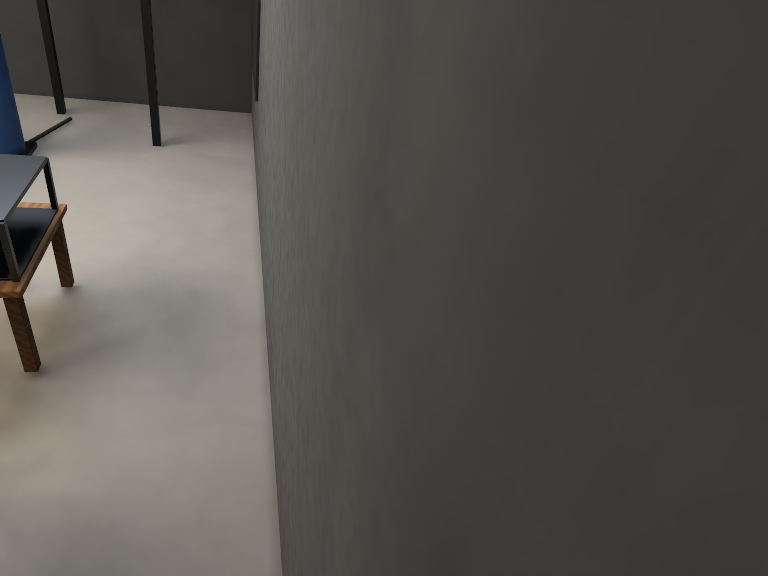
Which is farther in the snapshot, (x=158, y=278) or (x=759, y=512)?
(x=158, y=278)

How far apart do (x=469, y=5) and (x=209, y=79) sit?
5238 millimetres

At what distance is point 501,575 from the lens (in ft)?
1.033

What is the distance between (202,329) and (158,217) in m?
1.151

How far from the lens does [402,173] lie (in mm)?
503

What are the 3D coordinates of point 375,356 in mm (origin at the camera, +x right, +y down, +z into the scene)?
(-9, 75, 598)

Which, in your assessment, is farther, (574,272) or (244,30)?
(244,30)

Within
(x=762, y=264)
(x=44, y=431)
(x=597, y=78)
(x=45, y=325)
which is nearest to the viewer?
(x=762, y=264)

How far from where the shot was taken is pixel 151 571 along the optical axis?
5.592 ft

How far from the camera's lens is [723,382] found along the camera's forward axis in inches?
6.77

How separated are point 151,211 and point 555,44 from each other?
3.601 metres

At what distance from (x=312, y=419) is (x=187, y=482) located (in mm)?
1145

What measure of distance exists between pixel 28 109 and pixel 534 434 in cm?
542.2

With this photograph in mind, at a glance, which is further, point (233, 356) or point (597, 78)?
point (233, 356)

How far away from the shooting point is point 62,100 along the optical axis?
14.665 feet

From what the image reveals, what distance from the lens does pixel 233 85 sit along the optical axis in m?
5.089

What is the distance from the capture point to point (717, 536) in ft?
0.571

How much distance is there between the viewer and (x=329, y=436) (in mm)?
888

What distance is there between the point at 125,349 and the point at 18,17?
3.647 metres

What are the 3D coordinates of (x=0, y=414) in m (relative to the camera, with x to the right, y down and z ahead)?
(-1.467, 0.484, 2.083)

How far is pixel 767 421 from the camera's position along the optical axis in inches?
6.21

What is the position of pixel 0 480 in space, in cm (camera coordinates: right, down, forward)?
(-131.7, 66.1, 186.9)

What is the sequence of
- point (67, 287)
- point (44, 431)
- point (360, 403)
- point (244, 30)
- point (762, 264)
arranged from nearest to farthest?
point (762, 264)
point (360, 403)
point (44, 431)
point (67, 287)
point (244, 30)
